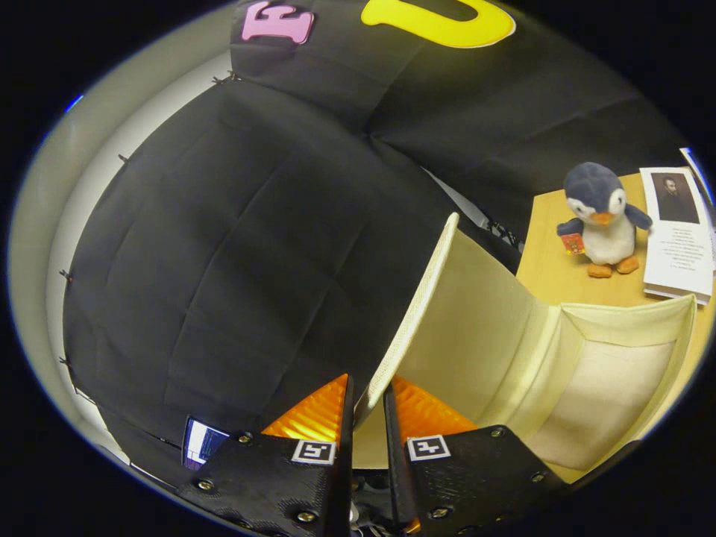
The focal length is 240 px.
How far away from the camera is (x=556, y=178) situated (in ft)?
1.634

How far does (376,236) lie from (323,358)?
0.504 meters

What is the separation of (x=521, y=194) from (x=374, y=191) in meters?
0.529

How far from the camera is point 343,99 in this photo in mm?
704

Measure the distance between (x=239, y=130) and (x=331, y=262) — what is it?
0.671m

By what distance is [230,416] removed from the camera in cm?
63.4

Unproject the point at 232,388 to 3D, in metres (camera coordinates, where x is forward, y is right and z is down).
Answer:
(0.649, -0.427, 0.453)

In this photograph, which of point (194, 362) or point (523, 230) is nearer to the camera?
point (194, 362)

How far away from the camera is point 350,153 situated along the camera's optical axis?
805 millimetres

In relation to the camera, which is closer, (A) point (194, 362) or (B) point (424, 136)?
(A) point (194, 362)

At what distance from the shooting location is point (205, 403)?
1.995 feet

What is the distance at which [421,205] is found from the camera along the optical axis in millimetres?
880

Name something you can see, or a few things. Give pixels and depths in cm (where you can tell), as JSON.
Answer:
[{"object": "wooden table", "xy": [549, 269], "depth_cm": 44.5}, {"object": "plush penguin", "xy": [600, 218]}]

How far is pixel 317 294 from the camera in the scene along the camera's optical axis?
760mm

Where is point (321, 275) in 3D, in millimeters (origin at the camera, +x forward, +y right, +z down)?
(768, -117, 25)

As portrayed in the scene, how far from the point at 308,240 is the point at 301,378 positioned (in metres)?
0.522

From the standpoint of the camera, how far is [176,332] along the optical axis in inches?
23.84
